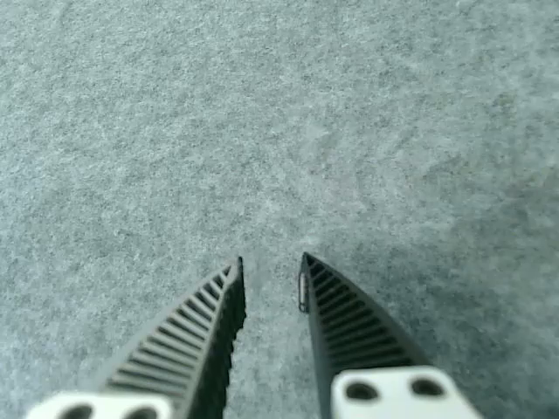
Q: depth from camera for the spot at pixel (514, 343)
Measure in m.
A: ~0.152 metres
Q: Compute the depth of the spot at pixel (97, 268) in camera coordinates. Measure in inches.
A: ~7.5 inches
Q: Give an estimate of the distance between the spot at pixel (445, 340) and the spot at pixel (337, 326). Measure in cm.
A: ~8.2 centimetres
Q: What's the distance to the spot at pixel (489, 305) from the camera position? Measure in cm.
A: ~15.8 centimetres
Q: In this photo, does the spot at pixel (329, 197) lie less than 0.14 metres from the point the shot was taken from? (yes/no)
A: no
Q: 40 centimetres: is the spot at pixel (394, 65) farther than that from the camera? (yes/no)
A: no
